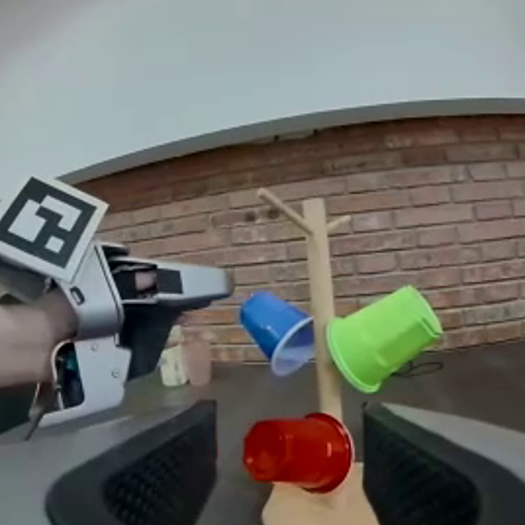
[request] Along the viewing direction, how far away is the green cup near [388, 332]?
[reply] 21.7 centimeters
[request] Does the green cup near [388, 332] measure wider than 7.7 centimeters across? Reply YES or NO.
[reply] NO
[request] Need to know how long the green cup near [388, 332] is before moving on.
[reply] 8.5 centimeters
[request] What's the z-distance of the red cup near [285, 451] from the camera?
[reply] 19.4 centimeters
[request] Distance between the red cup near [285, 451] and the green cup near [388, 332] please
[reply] 11.9 centimeters
